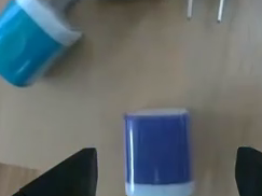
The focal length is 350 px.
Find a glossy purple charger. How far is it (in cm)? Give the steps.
Location: (157, 153)
Opposite edges: (125, 167), (190, 166)
Size in pixels = √((190 - 125)² + (167 - 166)²) = 65 px
Physical size ≈ 2.6 cm
Distance from the camera = focal length × physical size / size in pixels = 350 × 2.6 / 65 = 14.0 cm
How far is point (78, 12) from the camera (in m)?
0.16
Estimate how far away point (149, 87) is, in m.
0.16
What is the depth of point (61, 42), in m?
0.14
